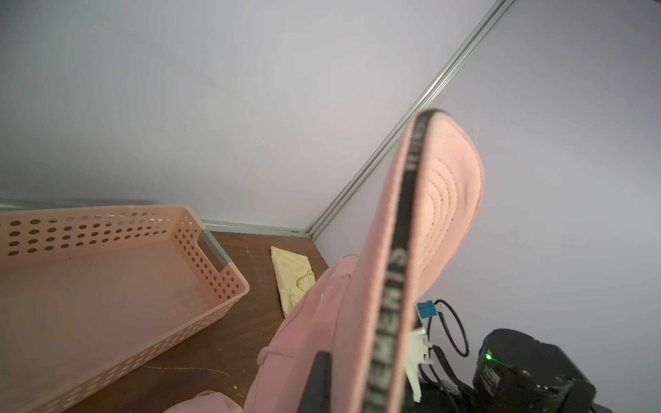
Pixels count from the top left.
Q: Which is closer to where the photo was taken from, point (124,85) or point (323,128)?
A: point (124,85)
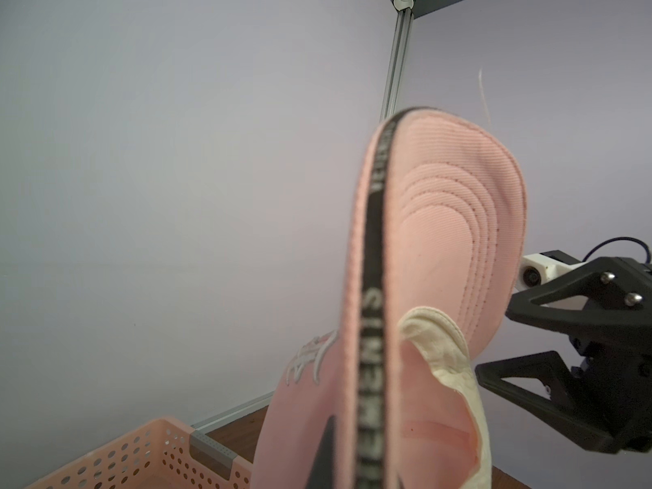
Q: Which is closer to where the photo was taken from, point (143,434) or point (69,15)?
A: point (69,15)
